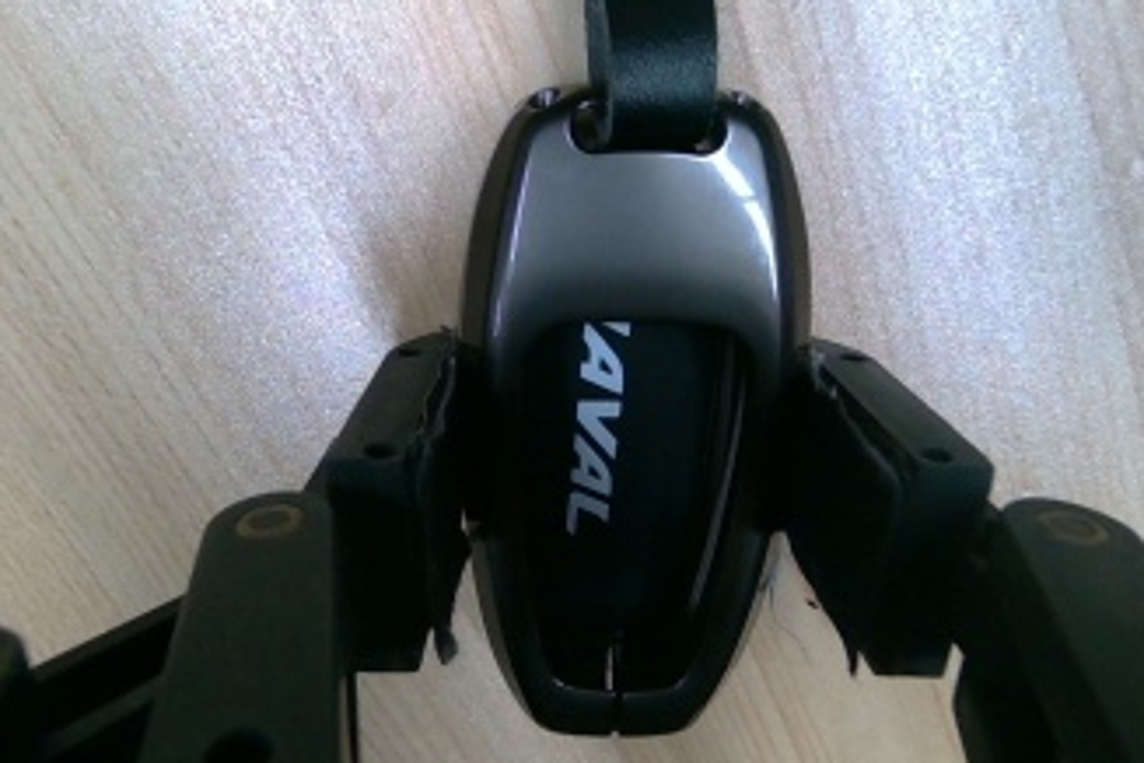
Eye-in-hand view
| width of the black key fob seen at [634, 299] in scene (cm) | 3.3 |
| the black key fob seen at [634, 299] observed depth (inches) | 3.1 |
